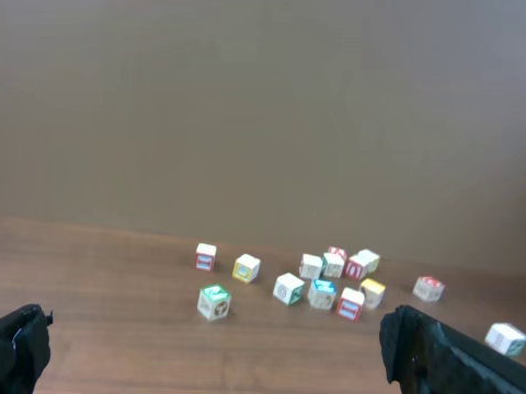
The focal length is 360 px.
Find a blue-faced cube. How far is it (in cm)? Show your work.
Location: (215, 297)
Endpoints: (211, 320), (217, 284)
Size in pixels = √((217 - 211)² + (320 - 284)²) = 36 px
True size ≈ 4.5 cm
Depth = focal length × true size / size in pixels = 360 × 4.5 / 36 = 45.0 cm
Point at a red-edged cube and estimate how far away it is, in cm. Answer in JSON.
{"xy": [205, 250], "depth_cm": 56.0}
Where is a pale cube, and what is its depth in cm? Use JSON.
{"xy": [507, 339], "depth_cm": 48.6}
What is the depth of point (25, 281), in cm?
45.5
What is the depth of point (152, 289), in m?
0.489
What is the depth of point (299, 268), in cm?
60.8
